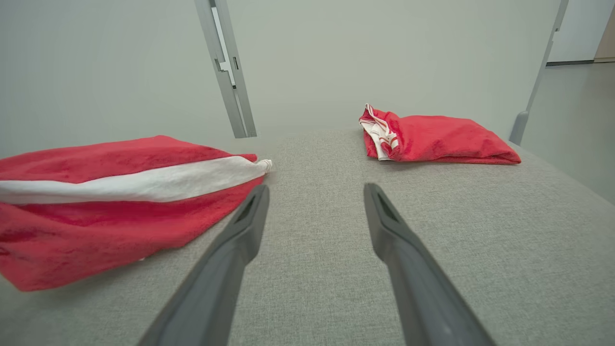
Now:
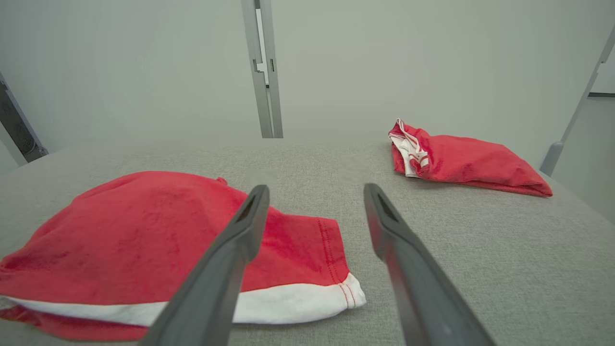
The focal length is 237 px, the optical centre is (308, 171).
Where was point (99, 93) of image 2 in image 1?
[55, 112]
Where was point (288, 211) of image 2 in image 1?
hidden
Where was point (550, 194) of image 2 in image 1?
[519, 161]
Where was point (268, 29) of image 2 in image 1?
[227, 25]
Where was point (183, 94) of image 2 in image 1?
[146, 102]
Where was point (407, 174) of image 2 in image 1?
[380, 157]
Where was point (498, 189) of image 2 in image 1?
[469, 162]
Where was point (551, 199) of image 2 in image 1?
[520, 165]
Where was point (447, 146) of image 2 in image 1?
[416, 126]
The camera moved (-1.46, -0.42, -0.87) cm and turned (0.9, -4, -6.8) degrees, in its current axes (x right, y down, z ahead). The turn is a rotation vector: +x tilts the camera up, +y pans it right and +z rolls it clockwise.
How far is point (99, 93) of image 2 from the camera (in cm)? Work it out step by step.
In image 1: (55, 112)
Lens distortion: too large to triangulate
Depth by eye ~ 81.4 cm
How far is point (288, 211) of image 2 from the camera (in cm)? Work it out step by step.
In image 1: hidden, so can't triangulate
Depth by eye ~ 29.5 cm
